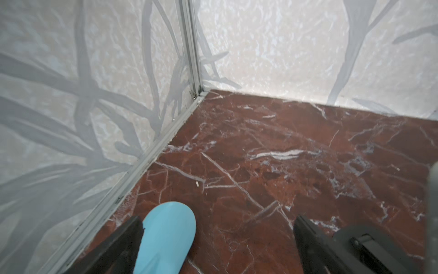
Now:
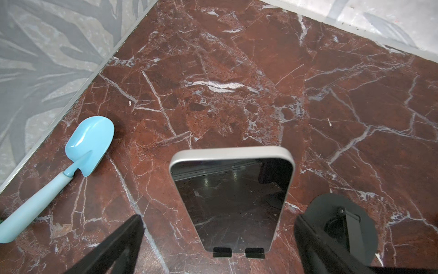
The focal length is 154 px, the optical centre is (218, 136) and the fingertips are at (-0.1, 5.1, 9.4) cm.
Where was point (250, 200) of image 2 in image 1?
out of view
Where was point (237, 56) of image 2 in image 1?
[283, 131]
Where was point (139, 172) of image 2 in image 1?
[236, 269]
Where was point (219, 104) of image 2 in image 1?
[292, 169]
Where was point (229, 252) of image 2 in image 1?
out of view
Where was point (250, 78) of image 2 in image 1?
[305, 145]
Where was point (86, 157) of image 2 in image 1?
[153, 266]
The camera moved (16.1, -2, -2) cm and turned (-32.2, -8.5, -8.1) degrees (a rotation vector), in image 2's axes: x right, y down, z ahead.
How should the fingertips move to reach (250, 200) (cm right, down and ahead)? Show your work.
In image 1: out of view, so can't triangulate
Depth by eye ≈ 10.5 cm
Right of the camera ≈ 2.2 cm
Down from the camera ≈ 4.1 cm
From the fingertips = (right, down, depth) − fingertips = (2.2, 4.1, 10.5) − (-0.1, 5.1, 9.4) = (2.3, -1.0, 1.1) cm
If I closed now, would that point be between the fingertips? maybe
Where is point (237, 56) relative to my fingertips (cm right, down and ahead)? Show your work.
In image 1: (283, 131)
Lens distortion: small
Without the rotation = (283, 131) rotated by (32.2, 8.5, 8.1) degrees = (336, 42)
Disparity in x = 336 − 237 = 99 px
Pixels from centre = 336 − 218 = 118 px
Depth = (focal length × move right − pixels from centre × move ahead) / disparity = (154 × 16.1 − 118 × (-2)) / 99 = (2479.4 − (-236)) / 99 = 2715.4 / 99 = 27.4 cm
Right of the camera ≈ 3.4 cm
Down from the camera ≈ -13.4 cm
From the fingertips = (right, down, depth) − fingertips = (3.4, -13.4, 27.4) − (-0.1, 5.1, 9.4) = (3.5, -18.5, 18.0) cm
If I closed now, would that point be between the fingertips? no
